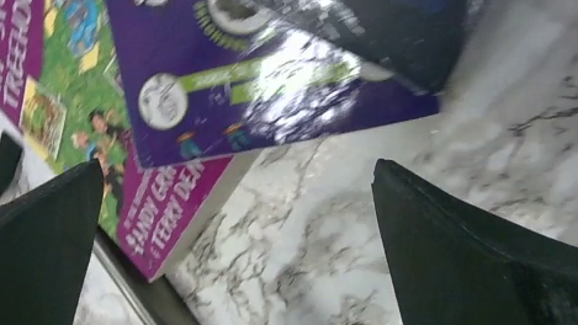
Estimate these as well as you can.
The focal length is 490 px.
- how far ahead along the gripper direction is the book at column 42, row 56
Give it in millimeters. Leave out the unit.
= 122
- Tell me whether the book at column 42, row 56 is left or right of the end effector.
= left
